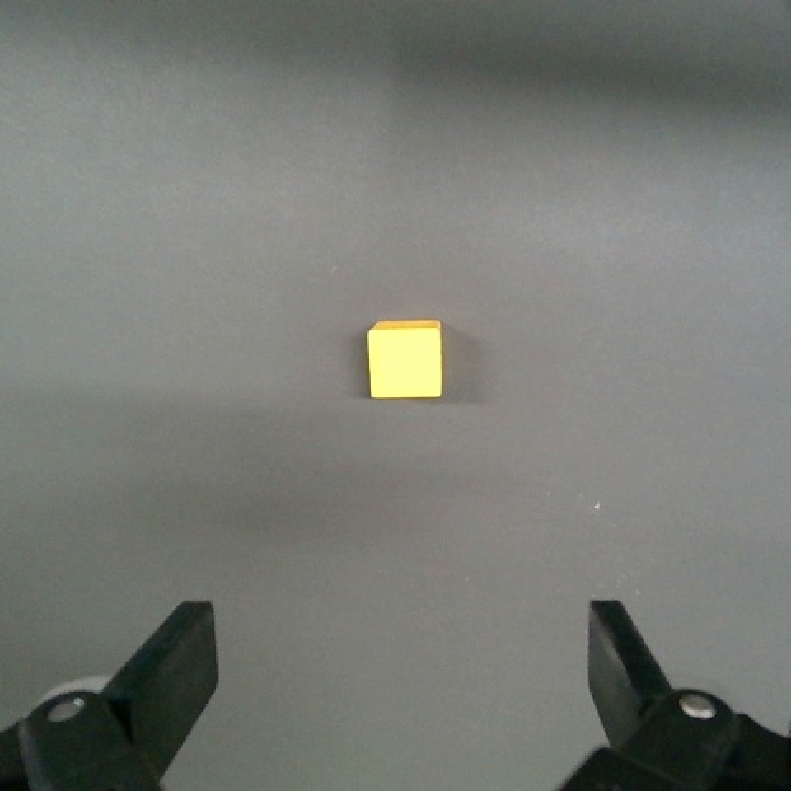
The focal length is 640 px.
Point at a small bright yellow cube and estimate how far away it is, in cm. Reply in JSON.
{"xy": [402, 346], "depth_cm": 43.6}
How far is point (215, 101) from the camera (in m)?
0.46
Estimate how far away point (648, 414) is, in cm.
50.2
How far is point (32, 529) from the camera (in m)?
0.53
